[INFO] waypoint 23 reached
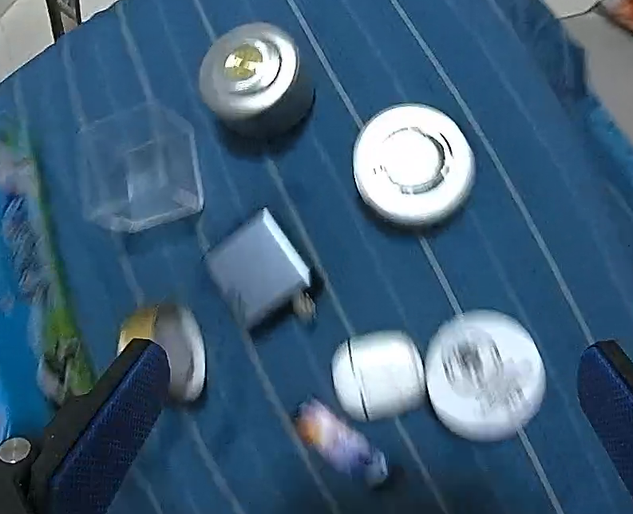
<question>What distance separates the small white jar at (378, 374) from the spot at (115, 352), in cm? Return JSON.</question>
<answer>{"value_cm": 19.6}</answer>
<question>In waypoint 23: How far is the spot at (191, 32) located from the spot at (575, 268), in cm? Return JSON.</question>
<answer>{"value_cm": 33.5}</answer>
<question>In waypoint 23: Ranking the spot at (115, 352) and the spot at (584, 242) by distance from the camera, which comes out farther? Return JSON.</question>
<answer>{"value": "spot at (115, 352)"}</answer>
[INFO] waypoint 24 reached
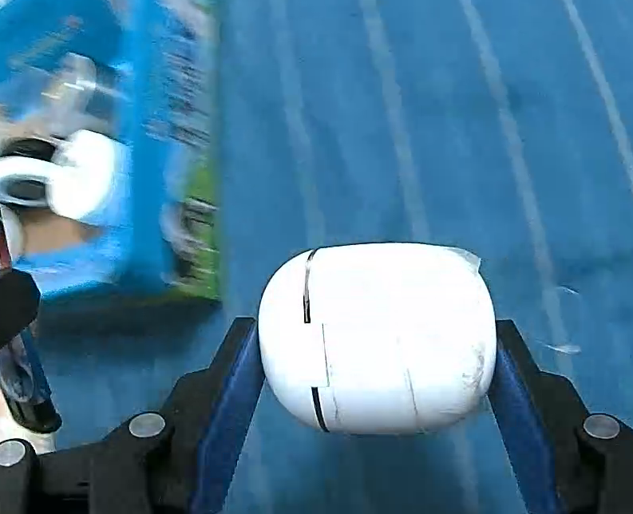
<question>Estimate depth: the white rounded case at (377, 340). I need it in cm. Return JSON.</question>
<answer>{"value_cm": 10.8}</answer>
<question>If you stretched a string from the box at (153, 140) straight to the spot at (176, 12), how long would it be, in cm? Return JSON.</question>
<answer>{"value_cm": 10.5}</answer>
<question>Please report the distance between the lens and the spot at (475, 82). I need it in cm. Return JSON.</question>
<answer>{"value_cm": 29.7}</answer>
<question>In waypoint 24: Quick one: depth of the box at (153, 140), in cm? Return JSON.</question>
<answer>{"value_cm": 26.9}</answer>
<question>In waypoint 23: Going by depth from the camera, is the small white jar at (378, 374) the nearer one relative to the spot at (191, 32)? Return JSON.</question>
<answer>{"value": true}</answer>
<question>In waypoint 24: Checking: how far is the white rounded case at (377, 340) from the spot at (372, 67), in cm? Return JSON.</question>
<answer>{"value_cm": 26.3}</answer>
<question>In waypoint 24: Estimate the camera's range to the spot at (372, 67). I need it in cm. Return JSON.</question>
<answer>{"value_cm": 32.2}</answer>
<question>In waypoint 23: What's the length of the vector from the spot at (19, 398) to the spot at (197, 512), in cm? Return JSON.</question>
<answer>{"value_cm": 14.9}</answer>
